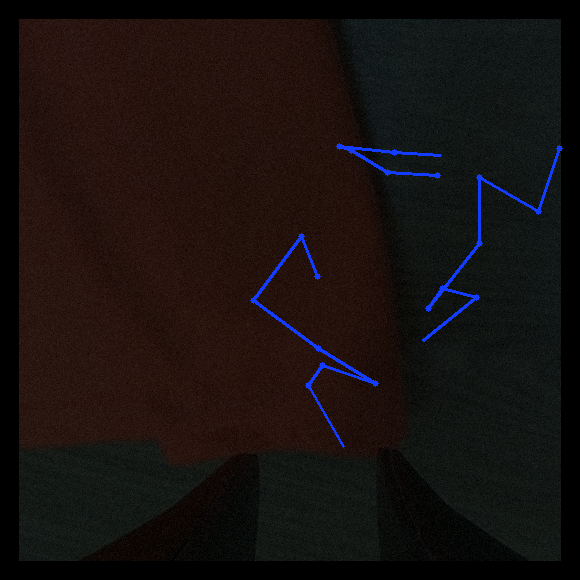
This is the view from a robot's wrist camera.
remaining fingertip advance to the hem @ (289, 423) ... 3 cm
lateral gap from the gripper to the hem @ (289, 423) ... 1 cm to the left
